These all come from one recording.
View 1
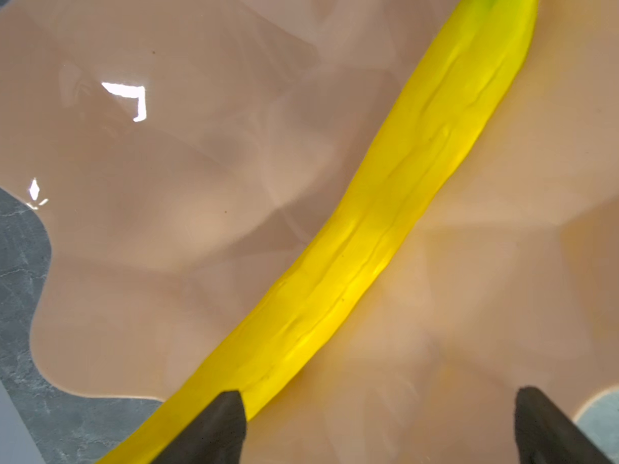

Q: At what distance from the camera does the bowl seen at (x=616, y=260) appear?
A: around 9.2 cm
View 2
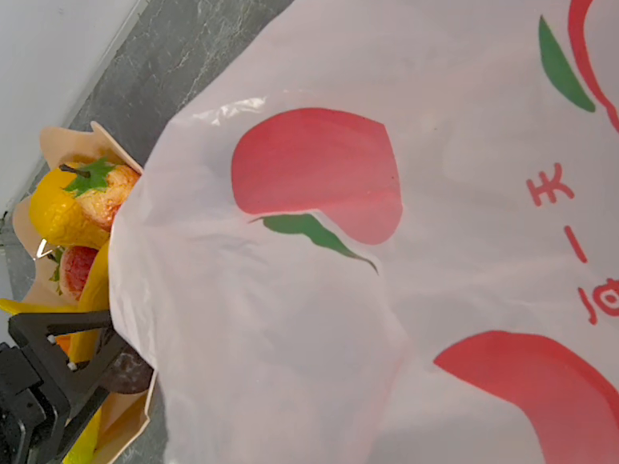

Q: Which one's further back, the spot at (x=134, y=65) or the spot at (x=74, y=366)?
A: the spot at (x=134, y=65)
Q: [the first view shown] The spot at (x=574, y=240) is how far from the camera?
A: around 10.4 cm
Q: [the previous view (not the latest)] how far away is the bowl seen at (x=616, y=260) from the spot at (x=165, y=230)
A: around 18.3 cm
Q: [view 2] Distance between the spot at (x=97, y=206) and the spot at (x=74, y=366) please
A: around 10.8 cm
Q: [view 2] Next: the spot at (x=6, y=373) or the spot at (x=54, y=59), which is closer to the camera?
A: the spot at (x=6, y=373)
